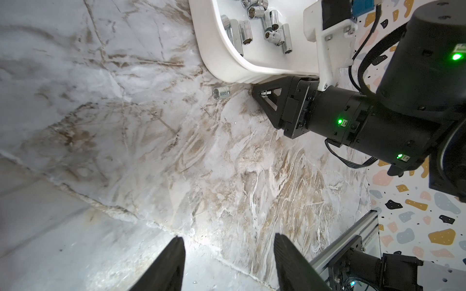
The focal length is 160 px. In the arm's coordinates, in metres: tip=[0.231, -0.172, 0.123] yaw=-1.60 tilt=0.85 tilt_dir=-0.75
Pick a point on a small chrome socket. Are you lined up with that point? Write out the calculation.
Small chrome socket: at (221, 92)
Going straight down, the gripper lands at: (170, 210)
Offset right in the picture: about 0.054 m
Offset up in the picture: about 0.139 m
Picture right, in the arm's axes = (cos(yaw), sin(yaw)) = (cos(-1.60), sin(-1.60)) = (-0.029, -1.000)
Picture up, in the arm's axes = (-sin(yaw), cos(yaw)) = (1.000, -0.029)
Move = offset right * picture right + offset up * picture up = 0.054 * (-0.029, -1.000) + 0.139 * (1.000, -0.029) = (0.137, -0.058) m
Target = tip + move = (0.231, -0.172) + (0.137, -0.058) = (0.368, -0.230) m
Length of the move = sqrt(0.137^2 + (-0.058)^2) = 0.149 m
Lined up (within 0.02 m)? 0.149 >= 0.02, so no
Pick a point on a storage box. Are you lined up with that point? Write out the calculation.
Storage box: at (214, 50)
Going straight down, the gripper lands at: (170, 210)
Offset right in the picture: about 0.024 m
Offset up in the picture: about 0.163 m
Picture right, in the arm's axes = (cos(yaw), sin(yaw)) = (cos(-1.60), sin(-1.60)) = (-0.029, -1.000)
Picture up, in the arm's axes = (-sin(yaw), cos(yaw)) = (1.000, -0.029)
Move = offset right * picture right + offset up * picture up = 0.024 * (-0.029, -1.000) + 0.163 * (1.000, -0.029) = (0.162, -0.029) m
Target = tip + move = (0.231, -0.172) + (0.162, -0.029) = (0.393, -0.201) m
Length of the move = sqrt(0.162^2 + (-0.029)^2) = 0.165 m
Lined up (within 0.02 m)? 0.165 >= 0.02, so no
